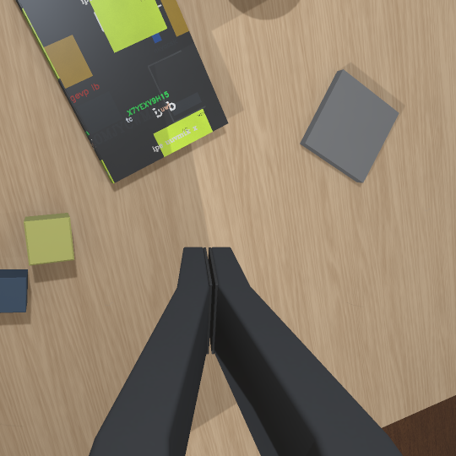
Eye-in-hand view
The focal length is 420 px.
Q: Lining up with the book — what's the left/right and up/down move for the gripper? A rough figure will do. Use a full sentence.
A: The lateral and vertical move bringing the gripper in line with the book is 46 millimetres left and 26 millimetres up.
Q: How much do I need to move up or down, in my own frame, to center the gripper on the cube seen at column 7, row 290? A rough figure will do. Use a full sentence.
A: To line the gripper up with the cube seen at column 7, row 290 in its own frame, it must move 134 millimetres down.
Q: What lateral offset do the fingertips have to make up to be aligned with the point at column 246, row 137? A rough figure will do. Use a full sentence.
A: The arm's lateral step to align the jaws with the point at column 246, row 137 is 68 millimetres right.
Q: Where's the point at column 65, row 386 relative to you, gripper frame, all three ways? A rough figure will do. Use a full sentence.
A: To land the fingertips on the point at column 65, row 386, translate the gripper 111 millimetres left, 250 millimetres down and 207 millimetres forward.
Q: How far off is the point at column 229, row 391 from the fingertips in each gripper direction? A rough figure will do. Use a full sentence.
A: Getting the fingertips onto the point at column 229, row 391 requires moving 55 millimetres right, 296 millimetres down and 244 millimetres forward.
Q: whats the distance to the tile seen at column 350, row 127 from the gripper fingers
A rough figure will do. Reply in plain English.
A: Straight-line range from the fingertips to the tile seen at column 350, row 127: 396 millimetres.
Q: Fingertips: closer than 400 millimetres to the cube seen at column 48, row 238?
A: Yes.
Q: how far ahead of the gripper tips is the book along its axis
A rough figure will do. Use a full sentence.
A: The approach-axis offset between the TCP and the book is 293 millimetres.
